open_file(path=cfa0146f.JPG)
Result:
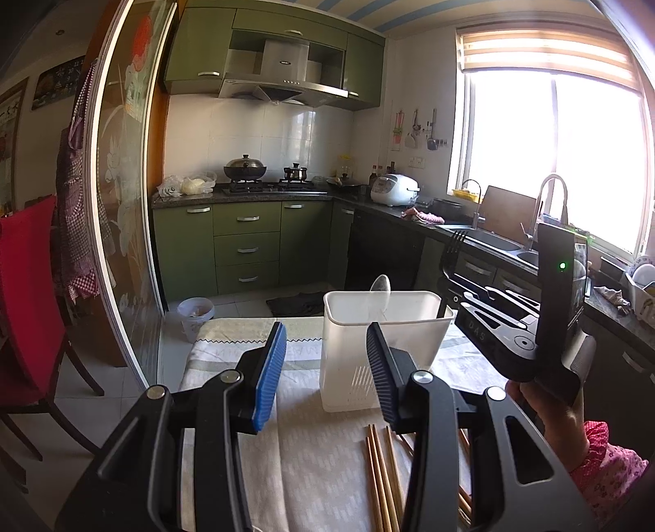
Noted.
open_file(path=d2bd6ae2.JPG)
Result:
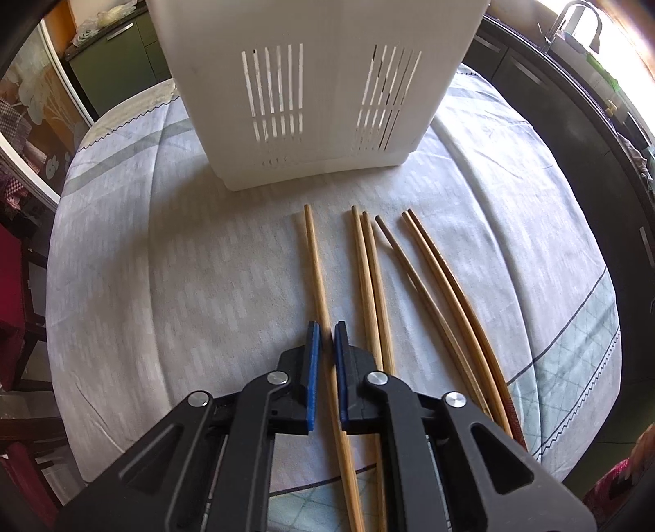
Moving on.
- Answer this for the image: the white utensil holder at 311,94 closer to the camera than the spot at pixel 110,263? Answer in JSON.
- {"estimate": true}
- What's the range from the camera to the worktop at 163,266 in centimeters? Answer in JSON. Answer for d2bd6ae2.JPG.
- {"estimate_cm": 13.6}
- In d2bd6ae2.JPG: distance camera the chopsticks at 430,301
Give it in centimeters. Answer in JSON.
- {"estimate_cm": 13.7}
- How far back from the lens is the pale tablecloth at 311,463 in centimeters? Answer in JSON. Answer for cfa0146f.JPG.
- {"estimate_cm": 22.8}
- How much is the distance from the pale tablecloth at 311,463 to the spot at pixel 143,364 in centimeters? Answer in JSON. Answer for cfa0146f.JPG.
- {"estimate_cm": 97.7}
